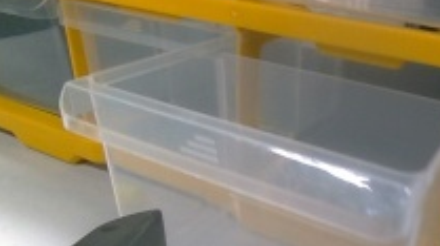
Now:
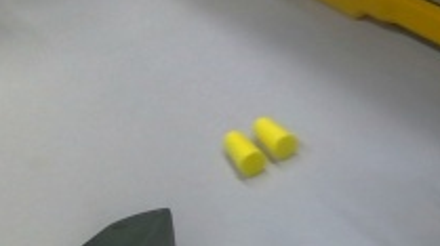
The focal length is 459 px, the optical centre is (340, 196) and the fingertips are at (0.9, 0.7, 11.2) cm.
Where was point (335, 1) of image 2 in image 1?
[50, 149]
